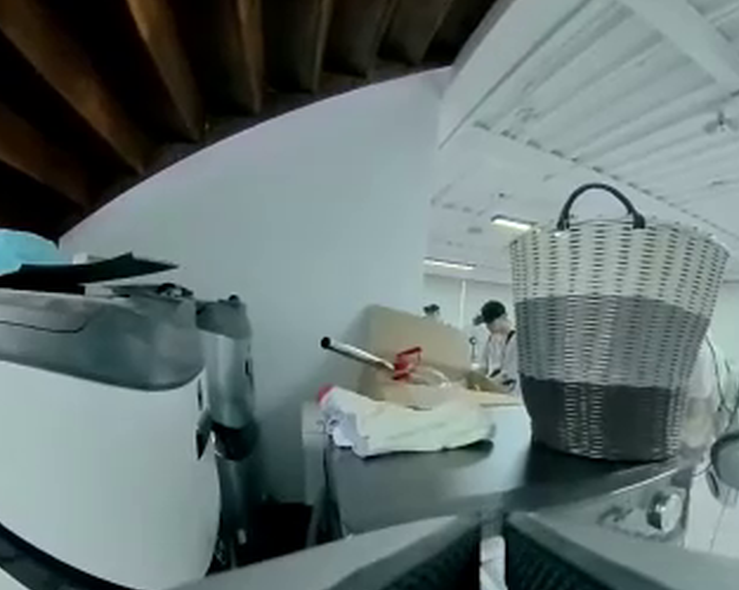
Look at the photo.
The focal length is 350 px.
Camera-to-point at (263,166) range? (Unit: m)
1.72
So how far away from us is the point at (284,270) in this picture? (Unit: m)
1.76
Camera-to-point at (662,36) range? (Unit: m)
1.22
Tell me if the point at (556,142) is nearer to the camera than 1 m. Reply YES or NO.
NO
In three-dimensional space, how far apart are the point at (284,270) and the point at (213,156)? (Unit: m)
0.62
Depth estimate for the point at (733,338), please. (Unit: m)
3.74
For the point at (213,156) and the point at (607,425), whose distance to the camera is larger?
point at (213,156)
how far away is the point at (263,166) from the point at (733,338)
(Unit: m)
6.71
